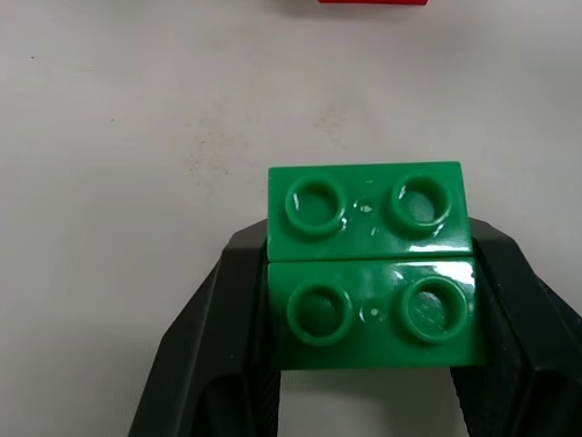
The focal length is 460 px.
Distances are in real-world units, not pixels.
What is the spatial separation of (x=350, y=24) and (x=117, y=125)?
0.228ft

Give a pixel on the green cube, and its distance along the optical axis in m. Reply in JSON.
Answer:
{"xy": [370, 263], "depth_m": 0.074}

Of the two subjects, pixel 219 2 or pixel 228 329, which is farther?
pixel 219 2

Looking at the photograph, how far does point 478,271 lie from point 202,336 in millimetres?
45

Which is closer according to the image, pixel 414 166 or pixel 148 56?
pixel 414 166

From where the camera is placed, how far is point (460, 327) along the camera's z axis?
0.07 meters

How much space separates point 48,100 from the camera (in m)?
0.12

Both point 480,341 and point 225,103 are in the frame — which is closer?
point 480,341

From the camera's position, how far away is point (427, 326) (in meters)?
0.07

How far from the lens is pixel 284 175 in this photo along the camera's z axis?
79mm

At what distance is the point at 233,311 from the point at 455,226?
3.8 centimetres

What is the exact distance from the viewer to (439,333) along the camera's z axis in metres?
0.07

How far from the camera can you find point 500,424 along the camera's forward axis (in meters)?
0.07

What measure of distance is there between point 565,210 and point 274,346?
82mm

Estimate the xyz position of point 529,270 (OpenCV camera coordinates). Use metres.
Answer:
(0.038, 0.008, 0.072)

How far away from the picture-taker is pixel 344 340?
0.07 m

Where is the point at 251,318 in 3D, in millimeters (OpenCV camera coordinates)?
(-6, 14, 66)

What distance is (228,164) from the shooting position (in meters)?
0.12
